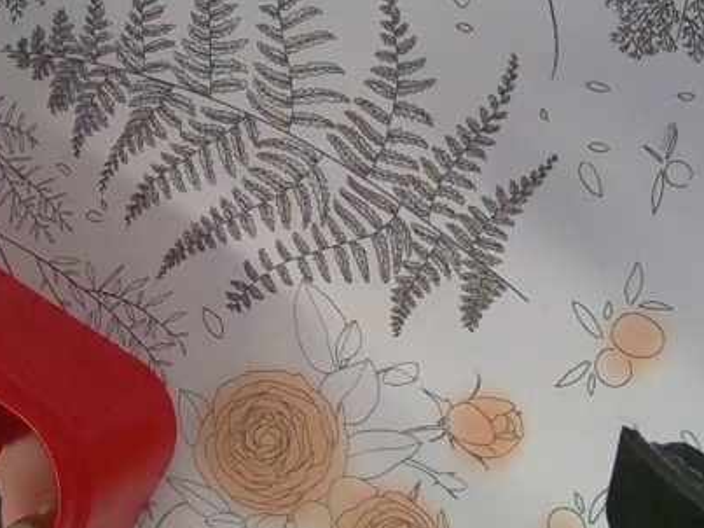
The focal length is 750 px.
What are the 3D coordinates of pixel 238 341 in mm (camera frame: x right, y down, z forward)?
(-32, 21, 207)

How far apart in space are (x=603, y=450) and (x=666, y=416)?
1.7 cm

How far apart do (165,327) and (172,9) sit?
9.0 centimetres

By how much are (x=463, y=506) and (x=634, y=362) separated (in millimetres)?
57

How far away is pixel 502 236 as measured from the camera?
0.650 feet

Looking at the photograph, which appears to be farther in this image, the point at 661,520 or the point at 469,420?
the point at 469,420

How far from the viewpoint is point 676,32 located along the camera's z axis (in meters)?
0.192

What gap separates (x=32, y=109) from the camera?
21.2cm

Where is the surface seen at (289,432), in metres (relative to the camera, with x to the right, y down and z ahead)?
(-0.017, 0.046, 0.206)

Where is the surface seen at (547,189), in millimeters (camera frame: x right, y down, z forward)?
(50, -19, 196)

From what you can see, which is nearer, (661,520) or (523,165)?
(661,520)

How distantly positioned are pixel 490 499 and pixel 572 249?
0.223 ft

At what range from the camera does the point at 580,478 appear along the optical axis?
0.646 ft

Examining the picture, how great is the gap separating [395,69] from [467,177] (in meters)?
0.035

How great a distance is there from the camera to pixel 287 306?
0.672ft

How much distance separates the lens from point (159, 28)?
20.7 centimetres

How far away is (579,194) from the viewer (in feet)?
0.642

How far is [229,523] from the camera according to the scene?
0.682 ft

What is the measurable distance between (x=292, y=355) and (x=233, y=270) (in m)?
0.029

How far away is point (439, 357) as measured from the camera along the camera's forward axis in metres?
0.200
